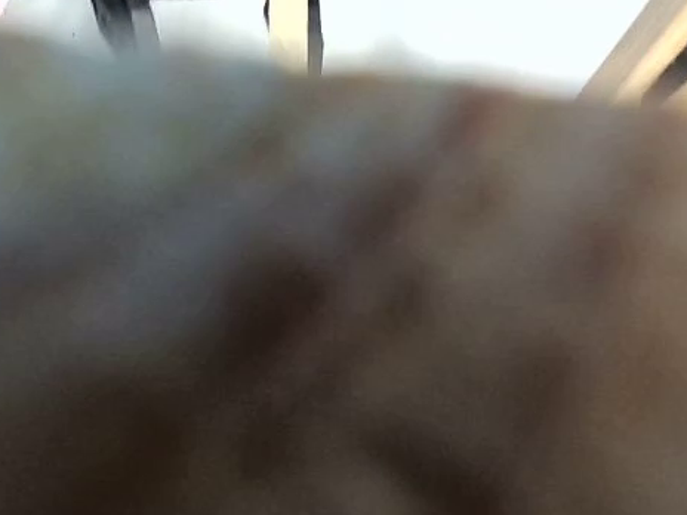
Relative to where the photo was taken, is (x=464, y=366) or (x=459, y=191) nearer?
(x=464, y=366)

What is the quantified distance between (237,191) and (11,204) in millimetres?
42

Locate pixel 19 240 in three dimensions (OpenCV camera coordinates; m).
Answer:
(-0.057, -0.003, 0.075)

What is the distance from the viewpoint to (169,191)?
0.09 m

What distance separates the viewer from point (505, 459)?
0.07 meters

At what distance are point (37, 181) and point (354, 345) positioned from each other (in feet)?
0.22

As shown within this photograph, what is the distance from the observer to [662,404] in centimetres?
7.0

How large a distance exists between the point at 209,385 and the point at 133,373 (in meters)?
0.01

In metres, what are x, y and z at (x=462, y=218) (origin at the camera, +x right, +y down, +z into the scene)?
(0.023, -0.008, 0.092)

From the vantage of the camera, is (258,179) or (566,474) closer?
(566,474)

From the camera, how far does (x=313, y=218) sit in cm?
8.8

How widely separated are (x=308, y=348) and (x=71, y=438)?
3.7 centimetres

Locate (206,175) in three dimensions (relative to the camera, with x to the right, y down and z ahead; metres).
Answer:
(-0.028, -0.017, 0.090)

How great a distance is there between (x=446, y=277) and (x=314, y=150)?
4.1cm

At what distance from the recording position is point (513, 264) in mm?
85

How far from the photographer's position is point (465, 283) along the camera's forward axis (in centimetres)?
8.2

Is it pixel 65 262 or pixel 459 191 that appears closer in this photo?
pixel 65 262

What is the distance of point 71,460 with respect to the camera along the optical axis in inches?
2.29

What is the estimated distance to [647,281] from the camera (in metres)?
0.08

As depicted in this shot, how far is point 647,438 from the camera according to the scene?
2.60 inches

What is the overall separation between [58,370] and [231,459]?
0.098ft
